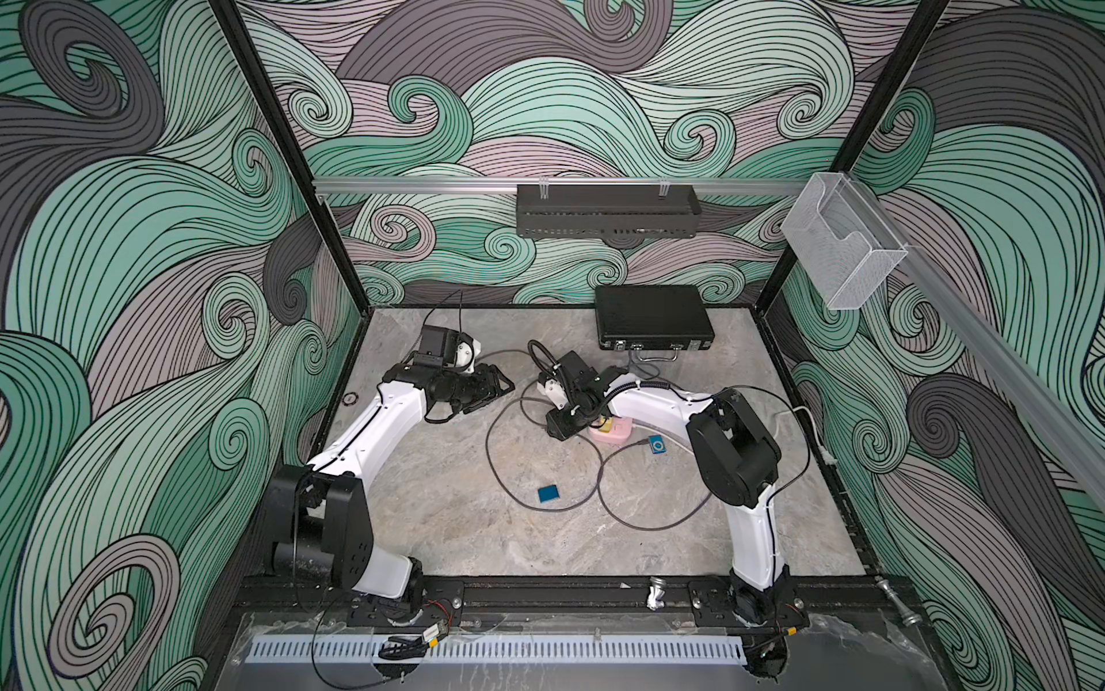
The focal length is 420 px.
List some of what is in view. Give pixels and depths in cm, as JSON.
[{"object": "black base rail", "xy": [697, 602], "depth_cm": 74.0}]
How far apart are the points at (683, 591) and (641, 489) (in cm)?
19.3
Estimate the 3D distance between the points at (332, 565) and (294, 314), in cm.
68.6
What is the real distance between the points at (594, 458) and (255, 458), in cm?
68.7
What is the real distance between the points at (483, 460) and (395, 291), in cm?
60.8
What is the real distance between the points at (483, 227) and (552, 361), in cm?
48.6
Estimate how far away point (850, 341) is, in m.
0.927
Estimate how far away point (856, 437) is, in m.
0.911
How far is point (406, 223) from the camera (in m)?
1.072
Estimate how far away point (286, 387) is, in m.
0.917
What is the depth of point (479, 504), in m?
0.869
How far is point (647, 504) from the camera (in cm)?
86.8
